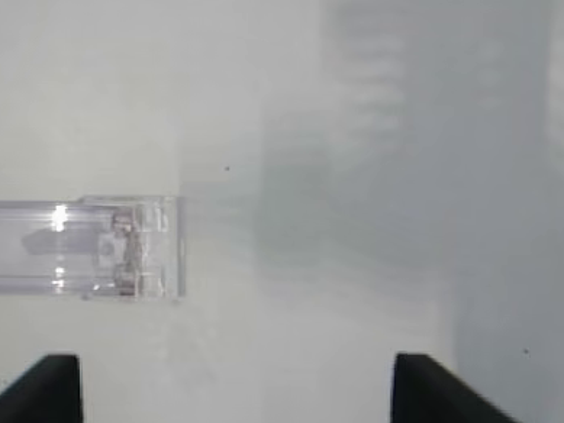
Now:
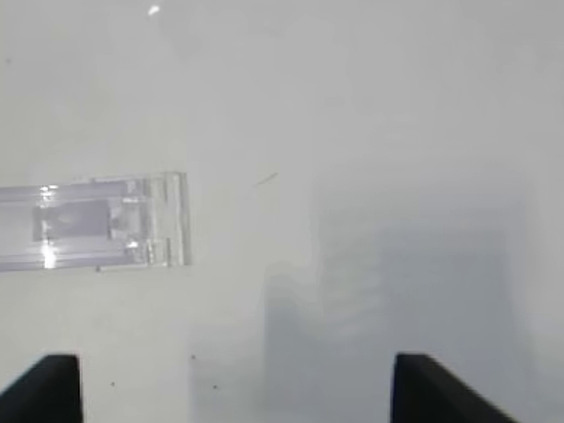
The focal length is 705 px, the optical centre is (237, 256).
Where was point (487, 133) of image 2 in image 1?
out of view
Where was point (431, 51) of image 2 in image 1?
hidden
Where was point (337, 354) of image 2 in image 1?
out of view
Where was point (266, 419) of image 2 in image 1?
out of view
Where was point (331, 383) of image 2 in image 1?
out of view
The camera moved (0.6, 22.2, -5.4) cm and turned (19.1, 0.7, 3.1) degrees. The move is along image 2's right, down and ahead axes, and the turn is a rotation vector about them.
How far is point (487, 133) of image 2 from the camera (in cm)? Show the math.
Match in image 1: out of view, so can't triangulate
Depth: about 29.4 cm
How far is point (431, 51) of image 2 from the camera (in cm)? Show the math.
Match in image 1: hidden, so can't triangulate
Depth: about 29.5 cm
